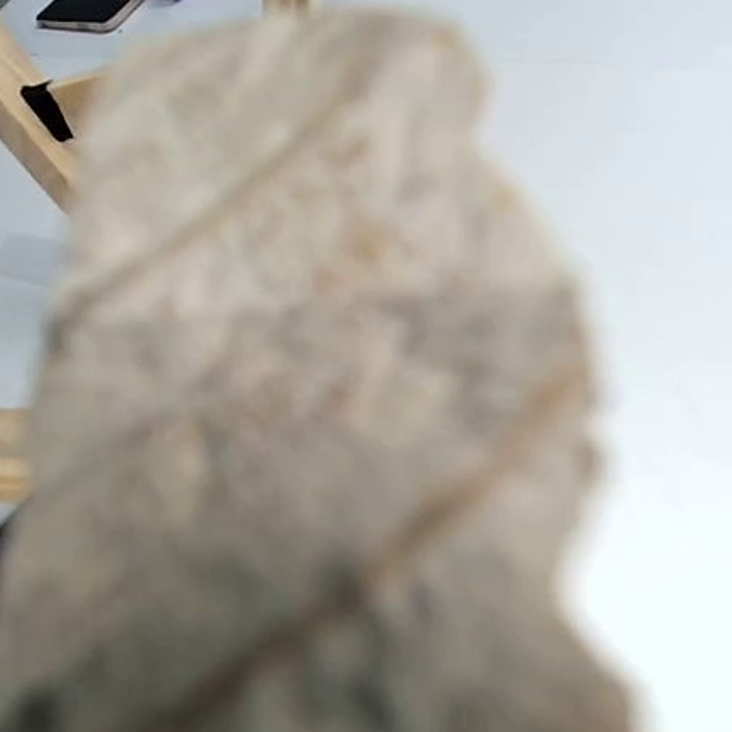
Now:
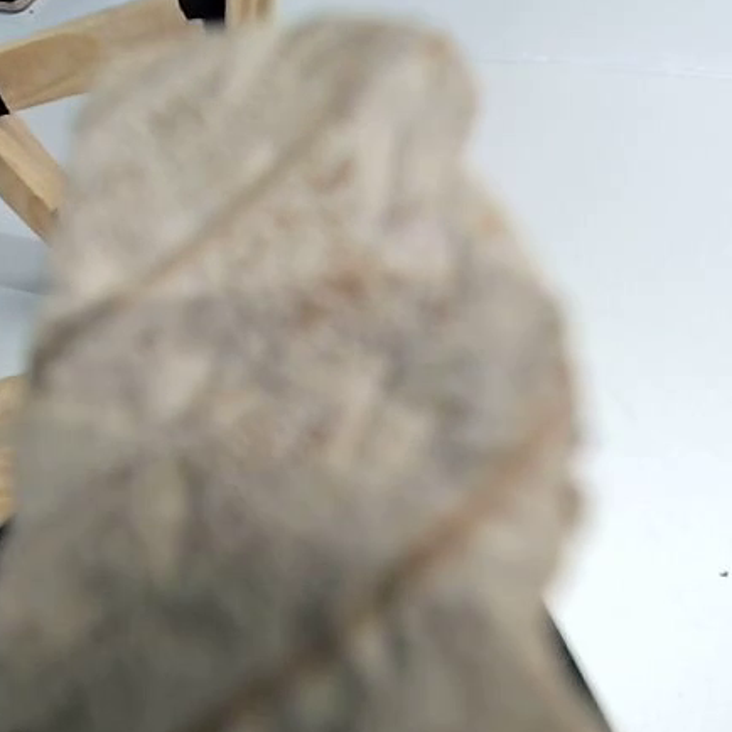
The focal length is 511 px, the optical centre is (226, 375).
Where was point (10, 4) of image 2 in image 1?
[102, 24]
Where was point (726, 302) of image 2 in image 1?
out of view
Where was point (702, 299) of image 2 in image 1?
out of view
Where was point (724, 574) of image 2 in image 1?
out of view
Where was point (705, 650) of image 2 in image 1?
out of view
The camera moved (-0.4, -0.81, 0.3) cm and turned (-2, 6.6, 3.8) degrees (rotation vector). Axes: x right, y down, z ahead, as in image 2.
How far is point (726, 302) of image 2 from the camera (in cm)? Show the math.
In image 1: out of view, so can't triangulate
Depth by eye ~ 24.0 cm
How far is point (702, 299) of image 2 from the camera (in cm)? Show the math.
In image 1: out of view, so can't triangulate
Depth by eye ~ 24.2 cm
